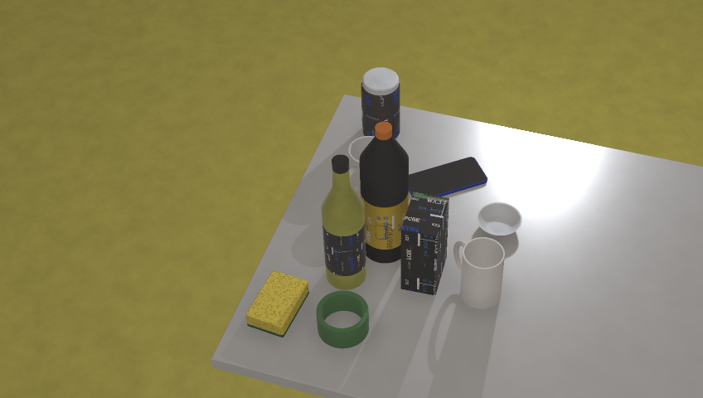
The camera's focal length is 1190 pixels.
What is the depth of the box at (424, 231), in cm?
227.1
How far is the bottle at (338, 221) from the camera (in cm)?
211.9
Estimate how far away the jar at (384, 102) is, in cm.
241.1
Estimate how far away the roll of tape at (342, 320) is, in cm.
217.1
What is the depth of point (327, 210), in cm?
207.1
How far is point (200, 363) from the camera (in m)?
3.12
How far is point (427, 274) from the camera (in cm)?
215.0
